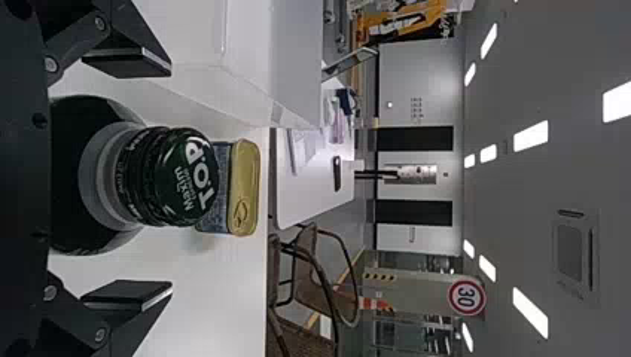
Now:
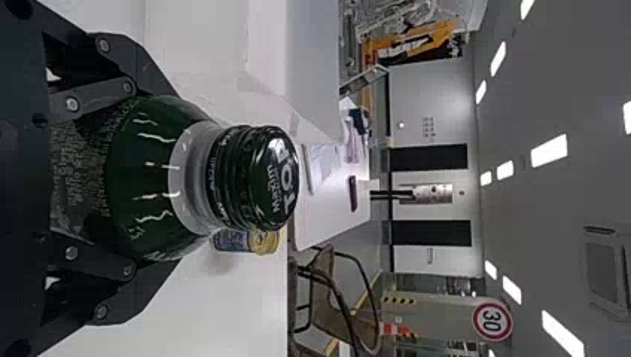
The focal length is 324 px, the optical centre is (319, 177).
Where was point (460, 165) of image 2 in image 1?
[445, 147]
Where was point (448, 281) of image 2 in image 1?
[428, 259]
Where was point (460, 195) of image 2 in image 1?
[444, 177]
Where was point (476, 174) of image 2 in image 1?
[461, 157]
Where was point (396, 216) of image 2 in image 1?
[381, 195]
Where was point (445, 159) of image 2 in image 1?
[431, 141]
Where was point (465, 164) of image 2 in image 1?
[450, 146]
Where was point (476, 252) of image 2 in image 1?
[456, 231]
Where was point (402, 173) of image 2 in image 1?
[388, 153]
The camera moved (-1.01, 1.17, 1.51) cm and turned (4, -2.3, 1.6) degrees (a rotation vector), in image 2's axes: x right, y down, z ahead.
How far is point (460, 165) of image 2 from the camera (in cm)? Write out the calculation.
In image 1: (445, 147)
Lens distortion: small
Corrected for the turn = (445, 147) rotated by (-4, 2.3, -1.6) degrees = (459, 166)
Disparity in x = 459 - 460 = -1 px, too small to triangulate
Depth by eye ≈ 730.8 cm
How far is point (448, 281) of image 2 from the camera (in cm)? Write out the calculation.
In image 1: (428, 259)
Lens distortion: small
Corrected for the turn = (428, 259) rotated by (-4, 2.3, -1.6) degrees = (448, 282)
Disparity in y = 282 - 281 = 1 px, too small to triangulate
Depth by eye ≈ 753.0 cm
